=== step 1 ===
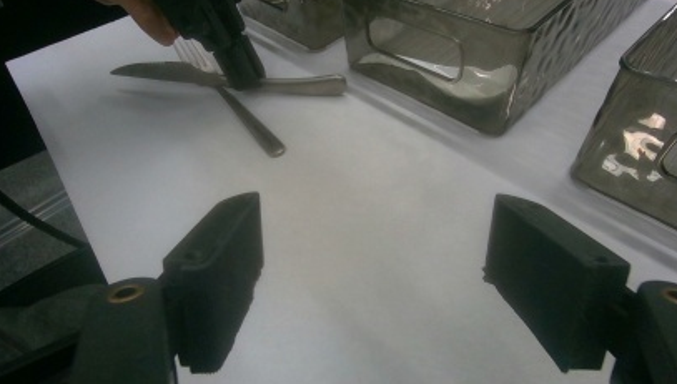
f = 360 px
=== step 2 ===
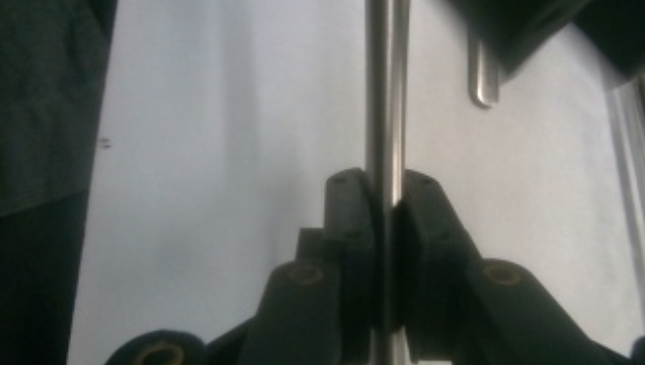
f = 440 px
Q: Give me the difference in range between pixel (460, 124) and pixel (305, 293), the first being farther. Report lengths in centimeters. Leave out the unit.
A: 10
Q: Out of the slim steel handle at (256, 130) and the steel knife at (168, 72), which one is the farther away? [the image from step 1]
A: steel knife
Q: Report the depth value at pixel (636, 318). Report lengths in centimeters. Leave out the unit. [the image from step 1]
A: 6
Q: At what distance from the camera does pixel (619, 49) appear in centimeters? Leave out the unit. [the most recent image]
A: 9
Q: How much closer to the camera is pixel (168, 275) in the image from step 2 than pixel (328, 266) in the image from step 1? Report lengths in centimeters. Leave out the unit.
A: 8
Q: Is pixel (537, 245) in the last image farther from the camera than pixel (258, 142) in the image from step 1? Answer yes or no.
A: No.
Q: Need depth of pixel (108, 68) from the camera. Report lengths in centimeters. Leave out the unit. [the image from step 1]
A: 38
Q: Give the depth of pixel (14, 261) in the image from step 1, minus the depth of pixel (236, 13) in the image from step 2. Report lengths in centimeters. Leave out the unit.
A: 92
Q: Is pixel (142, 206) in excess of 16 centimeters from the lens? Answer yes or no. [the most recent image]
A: No.
